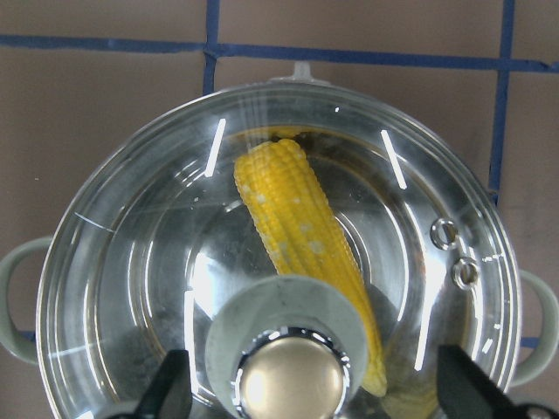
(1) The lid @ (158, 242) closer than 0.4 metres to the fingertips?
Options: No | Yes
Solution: Yes
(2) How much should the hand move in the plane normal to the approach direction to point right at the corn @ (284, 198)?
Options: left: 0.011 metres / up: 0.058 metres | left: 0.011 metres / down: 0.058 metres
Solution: left: 0.011 metres / up: 0.058 metres
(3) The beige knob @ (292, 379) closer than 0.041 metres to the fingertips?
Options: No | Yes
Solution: Yes
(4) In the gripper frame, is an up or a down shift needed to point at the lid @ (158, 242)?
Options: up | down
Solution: up
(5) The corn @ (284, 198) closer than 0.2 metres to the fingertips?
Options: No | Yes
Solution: Yes
